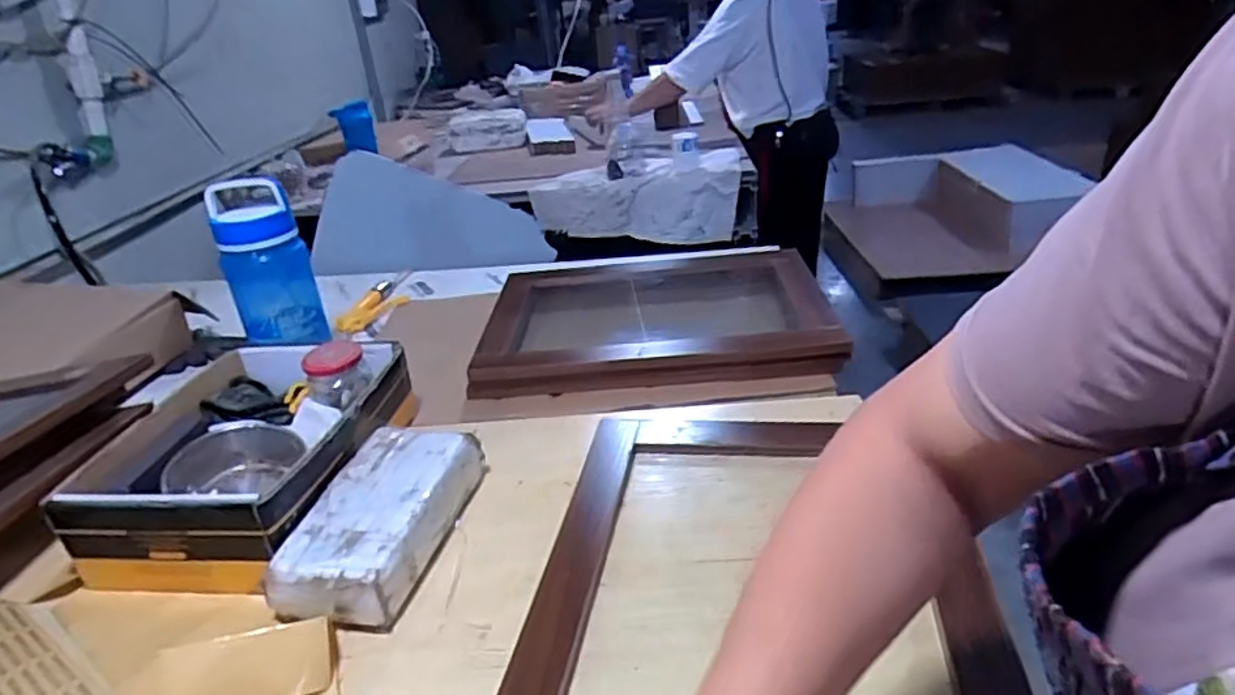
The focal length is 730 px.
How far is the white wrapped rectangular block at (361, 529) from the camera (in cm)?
66.0
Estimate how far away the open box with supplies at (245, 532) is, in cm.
75.3
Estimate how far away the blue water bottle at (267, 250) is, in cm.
92.5
